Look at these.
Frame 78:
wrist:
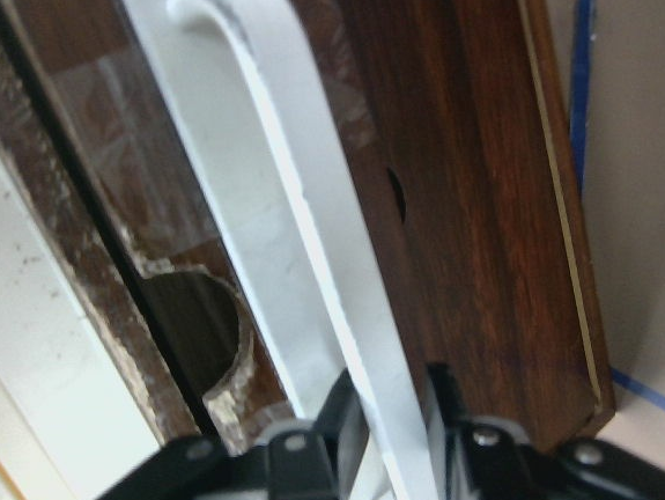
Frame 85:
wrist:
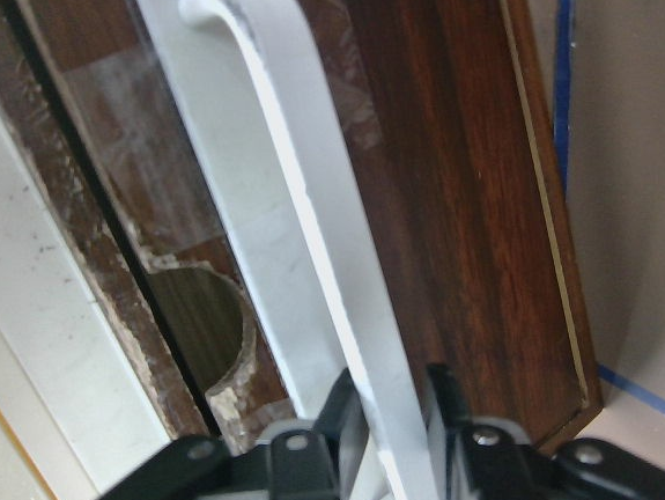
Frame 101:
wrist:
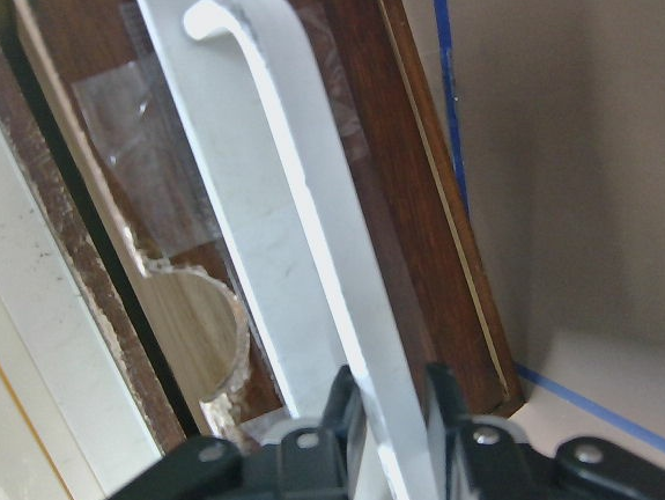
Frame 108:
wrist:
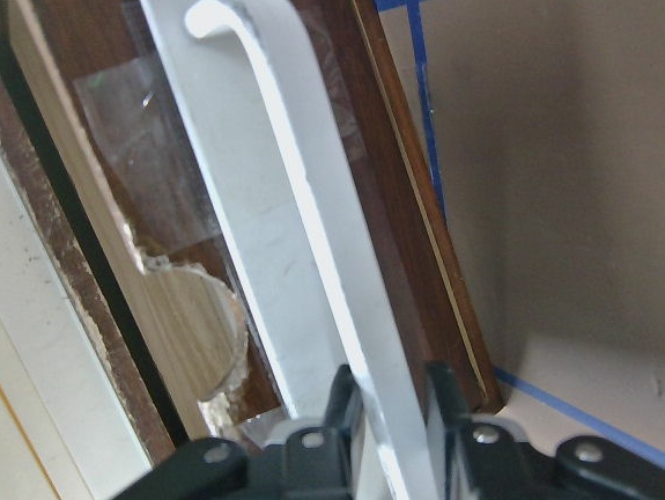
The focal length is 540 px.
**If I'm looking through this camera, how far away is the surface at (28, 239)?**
Around 23.9 cm

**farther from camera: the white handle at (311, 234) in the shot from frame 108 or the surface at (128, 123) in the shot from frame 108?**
The surface at (128, 123) in the shot from frame 108

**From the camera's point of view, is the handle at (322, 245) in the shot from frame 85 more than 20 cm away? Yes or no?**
No

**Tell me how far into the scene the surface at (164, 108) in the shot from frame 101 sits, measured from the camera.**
Around 15.6 cm

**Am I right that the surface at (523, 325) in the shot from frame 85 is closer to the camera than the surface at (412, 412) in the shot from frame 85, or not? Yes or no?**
No

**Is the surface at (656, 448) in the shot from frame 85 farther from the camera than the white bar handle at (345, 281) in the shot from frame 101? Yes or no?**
Yes

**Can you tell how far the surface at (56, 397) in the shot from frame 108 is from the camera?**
Around 24.4 cm

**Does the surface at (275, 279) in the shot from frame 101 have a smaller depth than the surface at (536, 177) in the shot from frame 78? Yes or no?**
Yes

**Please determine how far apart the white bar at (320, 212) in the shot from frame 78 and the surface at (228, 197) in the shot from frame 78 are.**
Around 3.2 cm

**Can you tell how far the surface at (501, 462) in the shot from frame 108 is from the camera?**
Around 9.7 cm

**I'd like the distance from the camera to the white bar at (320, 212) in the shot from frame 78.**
Around 12.2 cm

